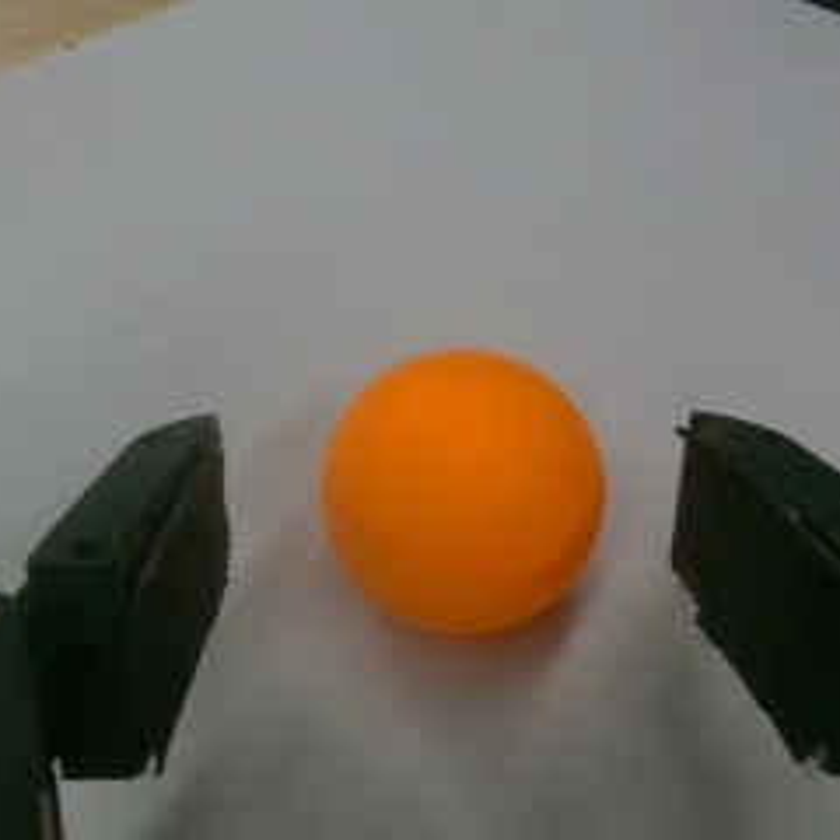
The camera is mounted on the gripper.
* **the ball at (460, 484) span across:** 3.7 cm
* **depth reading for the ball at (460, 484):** 9.3 cm
